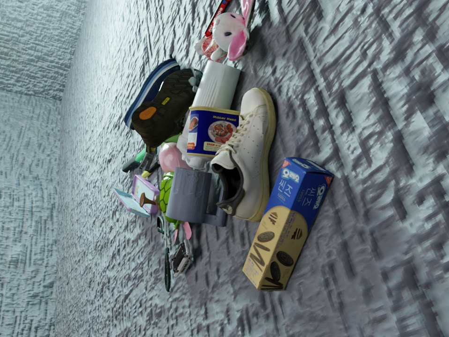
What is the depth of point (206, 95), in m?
0.863
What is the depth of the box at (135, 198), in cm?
131.2
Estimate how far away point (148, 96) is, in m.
1.188
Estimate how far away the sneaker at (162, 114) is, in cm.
102.2
